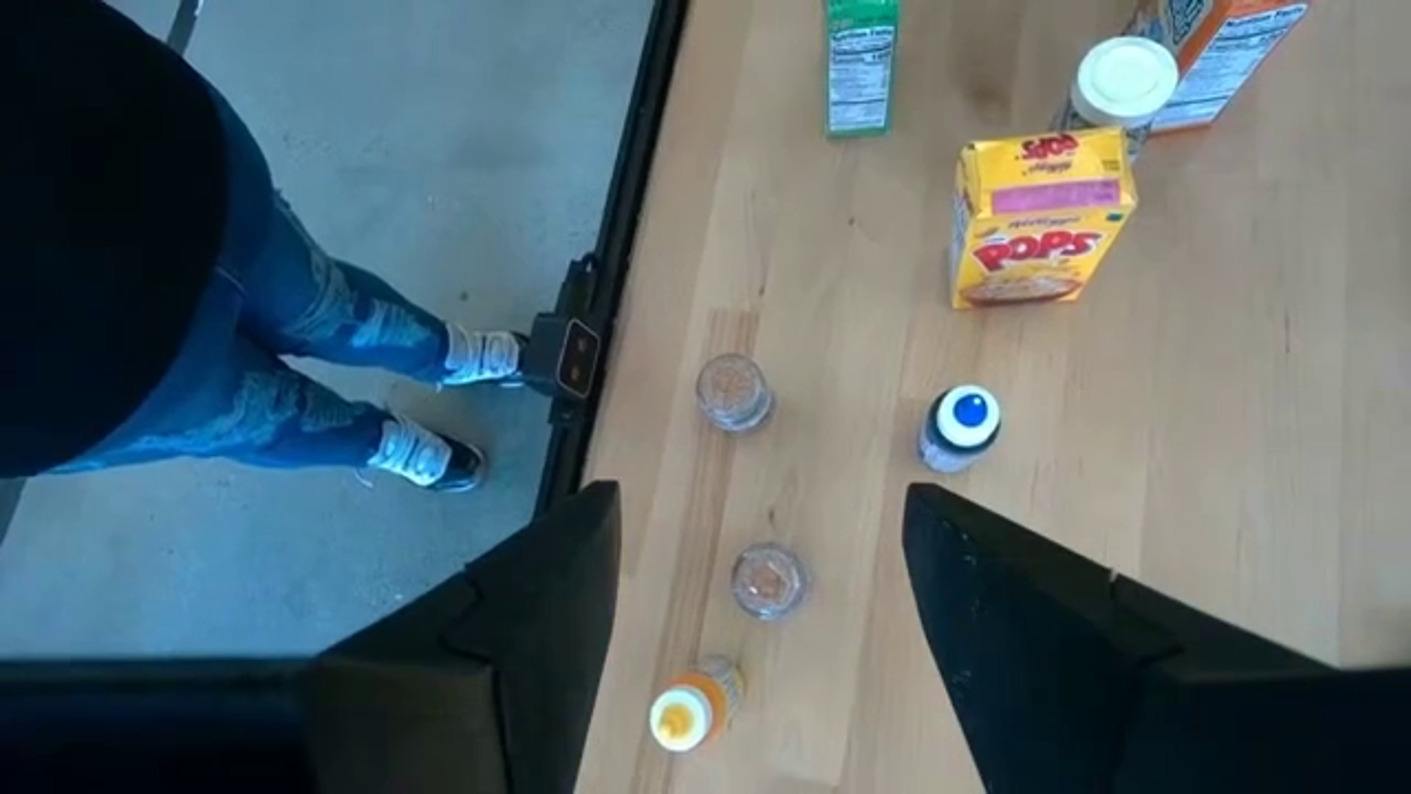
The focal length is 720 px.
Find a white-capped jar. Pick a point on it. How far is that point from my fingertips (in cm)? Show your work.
Where the fingertips would meet: pixel (771, 514), depth ≈ 10.9 cm
White-capped jar: pixel (1129, 69), depth ≈ 34.6 cm
Forward = object depth − fingertip depth = 34.6 − 10.9 = 23.7 cm
Right of the fingertips ≈ 19.9 cm
Down from the fingertips ≈ -17.6 cm
Distance = √(forward² + right² + down²) = √(23.7² + 19.9² + (-17.6)²) = 35.6 cm
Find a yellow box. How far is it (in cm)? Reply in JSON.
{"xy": [1046, 186], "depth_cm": 32.3}
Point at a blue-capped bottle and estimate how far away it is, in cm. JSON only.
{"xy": [962, 417], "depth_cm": 33.3}
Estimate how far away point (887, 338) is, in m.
0.450
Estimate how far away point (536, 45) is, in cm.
162.2
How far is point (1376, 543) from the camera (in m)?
0.370
